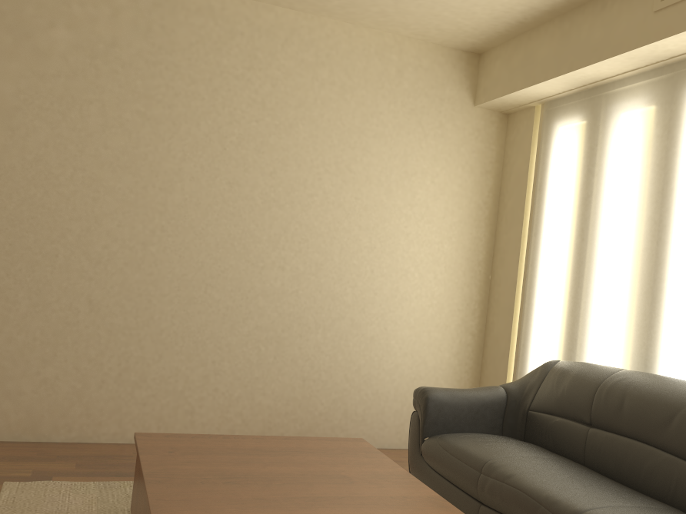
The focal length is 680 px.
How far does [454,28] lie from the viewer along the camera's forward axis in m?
4.69

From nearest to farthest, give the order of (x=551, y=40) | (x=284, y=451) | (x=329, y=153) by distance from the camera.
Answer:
(x=284, y=451)
(x=551, y=40)
(x=329, y=153)

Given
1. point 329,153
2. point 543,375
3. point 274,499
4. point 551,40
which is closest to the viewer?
point 274,499

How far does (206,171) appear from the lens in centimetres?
450

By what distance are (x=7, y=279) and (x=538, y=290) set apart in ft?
11.2

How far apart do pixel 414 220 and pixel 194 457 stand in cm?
284

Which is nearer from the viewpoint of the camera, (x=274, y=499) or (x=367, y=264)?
(x=274, y=499)

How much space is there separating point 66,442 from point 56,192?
5.11 feet

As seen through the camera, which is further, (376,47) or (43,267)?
(376,47)

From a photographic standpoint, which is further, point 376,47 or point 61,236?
point 376,47

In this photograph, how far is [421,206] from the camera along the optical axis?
5.04 metres

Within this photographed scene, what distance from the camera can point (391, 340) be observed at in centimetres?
498

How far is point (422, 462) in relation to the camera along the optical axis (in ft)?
12.4

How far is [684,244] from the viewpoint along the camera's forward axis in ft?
11.6

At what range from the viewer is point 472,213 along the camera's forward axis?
5.19m

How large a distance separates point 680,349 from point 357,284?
2.14 m

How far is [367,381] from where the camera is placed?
4.92 m

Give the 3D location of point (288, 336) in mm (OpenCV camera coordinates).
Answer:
(-375, 548, 4716)

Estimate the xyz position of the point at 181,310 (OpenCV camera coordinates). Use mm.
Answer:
(-1062, 353, 4460)

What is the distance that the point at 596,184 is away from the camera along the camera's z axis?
4.22m

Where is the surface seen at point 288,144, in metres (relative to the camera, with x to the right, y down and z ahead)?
(-0.37, -0.78, 4.68)

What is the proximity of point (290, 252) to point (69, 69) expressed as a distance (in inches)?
71.6

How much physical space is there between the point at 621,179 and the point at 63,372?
3575 mm
